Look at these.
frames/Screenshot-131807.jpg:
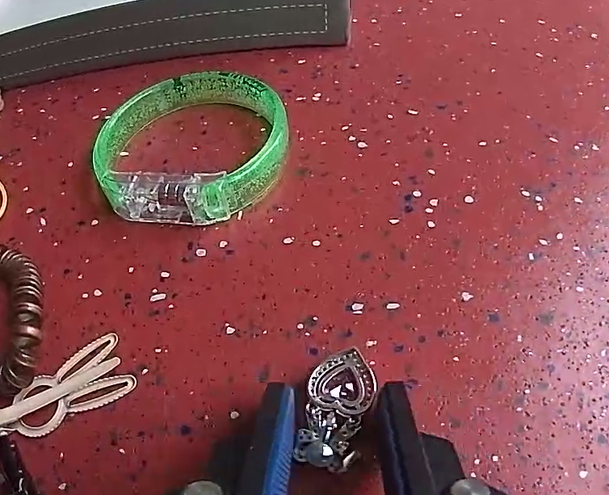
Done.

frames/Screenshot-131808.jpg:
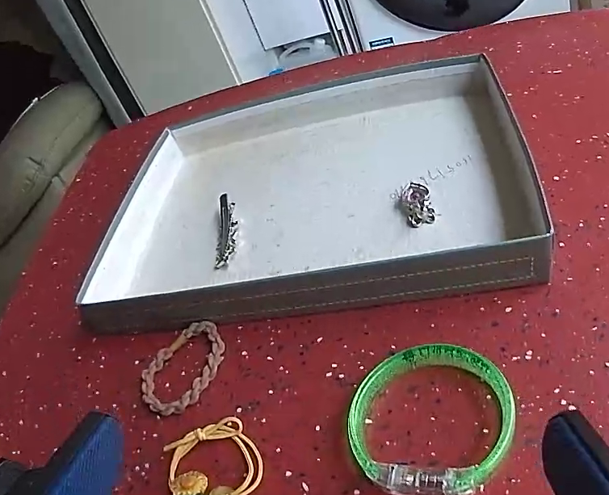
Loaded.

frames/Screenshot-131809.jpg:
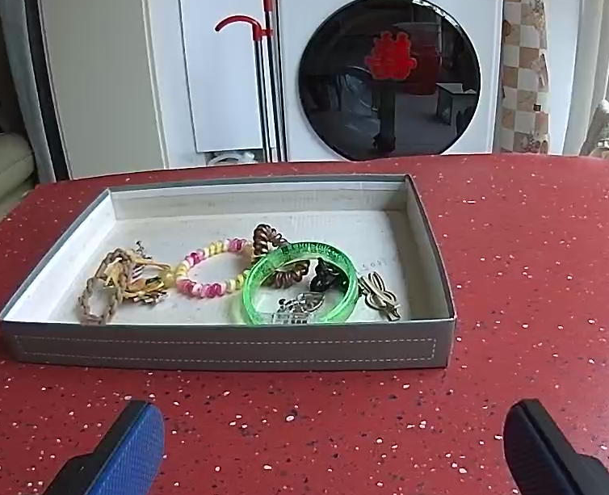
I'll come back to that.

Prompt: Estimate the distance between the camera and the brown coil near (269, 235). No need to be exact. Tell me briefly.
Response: Approximately 38 centimeters.

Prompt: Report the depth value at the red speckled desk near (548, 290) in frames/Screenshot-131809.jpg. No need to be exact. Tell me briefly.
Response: 34 centimeters from the camera.

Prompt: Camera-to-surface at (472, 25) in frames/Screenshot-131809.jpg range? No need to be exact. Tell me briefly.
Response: It's about 119 centimeters away.

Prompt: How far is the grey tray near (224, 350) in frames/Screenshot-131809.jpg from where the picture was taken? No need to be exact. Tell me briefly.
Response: I'd say 28 centimeters.

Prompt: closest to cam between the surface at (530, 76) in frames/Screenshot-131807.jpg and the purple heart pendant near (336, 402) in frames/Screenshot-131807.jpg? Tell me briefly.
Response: Going with the purple heart pendant near (336, 402) in frames/Screenshot-131807.jpg.

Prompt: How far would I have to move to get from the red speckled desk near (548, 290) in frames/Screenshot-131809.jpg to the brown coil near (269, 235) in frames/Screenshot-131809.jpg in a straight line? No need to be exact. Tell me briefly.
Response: approx 21 centimeters

